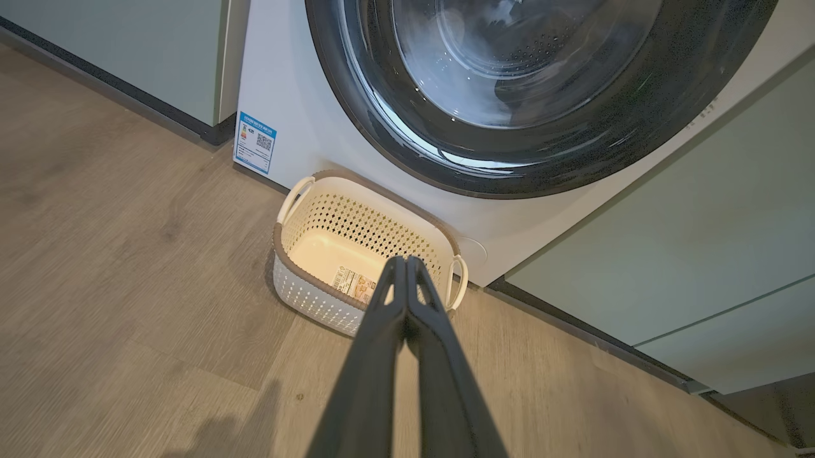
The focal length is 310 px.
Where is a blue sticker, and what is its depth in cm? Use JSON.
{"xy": [256, 134], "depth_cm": 54.2}
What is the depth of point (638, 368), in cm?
84.8
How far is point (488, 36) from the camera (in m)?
0.379
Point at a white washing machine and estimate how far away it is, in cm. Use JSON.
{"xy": [502, 105], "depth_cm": 41.7}
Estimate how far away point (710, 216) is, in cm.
45.8
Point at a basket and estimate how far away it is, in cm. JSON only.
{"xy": [344, 228], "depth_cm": 60.9}
